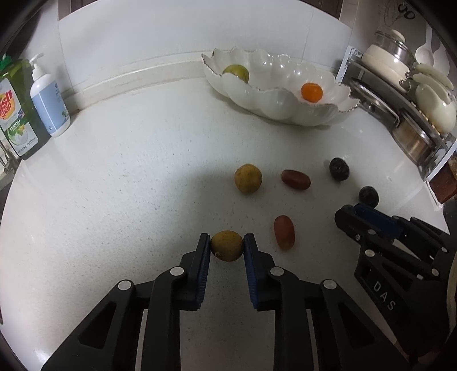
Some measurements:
For reaching the yellow fruit at (238, 70), does the brown-green fruit at (248, 177) go up or down in the picture?
Up.

Using the brown-green fruit at (248, 177) as the baseline, is the yellow fruit at (238, 70) closer to the camera or farther from it?
Farther.

The white shell bowl at (272, 94) is the goal: which vertical direction on screen gets the brown-green fruit at (248, 177) there?
Up.

Can you tell me if the brown-green fruit at (248, 177) is too wide for a gripper that opens to 5 cm?
No.

